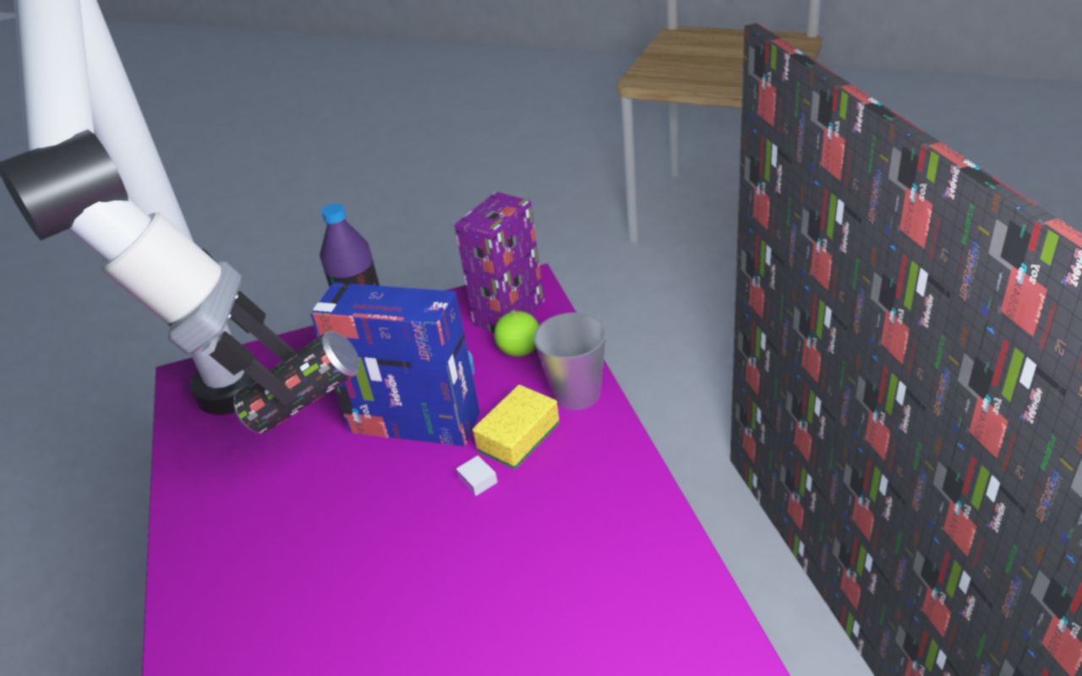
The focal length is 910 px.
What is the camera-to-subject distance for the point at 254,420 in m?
0.950

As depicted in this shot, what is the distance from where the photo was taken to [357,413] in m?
1.151

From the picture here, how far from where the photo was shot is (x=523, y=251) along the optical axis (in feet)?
4.168

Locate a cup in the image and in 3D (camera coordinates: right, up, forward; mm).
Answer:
[576, 372], at (44, -42, 1117)

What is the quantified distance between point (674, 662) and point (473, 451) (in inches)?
14.60

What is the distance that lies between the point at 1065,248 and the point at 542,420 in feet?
1.914

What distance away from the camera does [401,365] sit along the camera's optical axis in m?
1.074

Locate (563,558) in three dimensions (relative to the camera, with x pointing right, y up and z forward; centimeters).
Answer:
(2.4, -24.0, 99.0)

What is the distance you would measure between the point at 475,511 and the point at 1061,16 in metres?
2.822

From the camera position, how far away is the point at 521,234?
1.253 m

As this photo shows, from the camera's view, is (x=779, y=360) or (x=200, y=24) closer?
(x=779, y=360)

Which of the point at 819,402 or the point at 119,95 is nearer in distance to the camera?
the point at 119,95

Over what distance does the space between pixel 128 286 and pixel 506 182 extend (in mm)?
2118

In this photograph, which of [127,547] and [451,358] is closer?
[451,358]

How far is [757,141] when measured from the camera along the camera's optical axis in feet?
4.496

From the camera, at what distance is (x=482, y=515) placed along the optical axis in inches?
41.30

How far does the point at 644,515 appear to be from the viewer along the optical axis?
3.362 feet

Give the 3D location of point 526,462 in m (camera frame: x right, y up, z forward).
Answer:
(-0.018, -0.151, 1.107)
